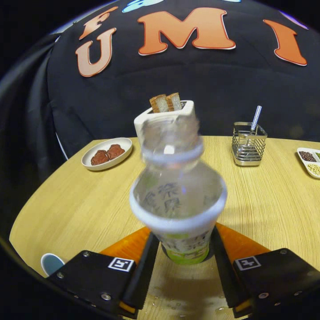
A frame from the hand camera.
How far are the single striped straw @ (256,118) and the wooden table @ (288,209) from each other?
Approx. 10.6 inches

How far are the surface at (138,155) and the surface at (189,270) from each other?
Approx. 15.7 inches

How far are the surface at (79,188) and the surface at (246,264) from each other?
Approx. 16.2 inches

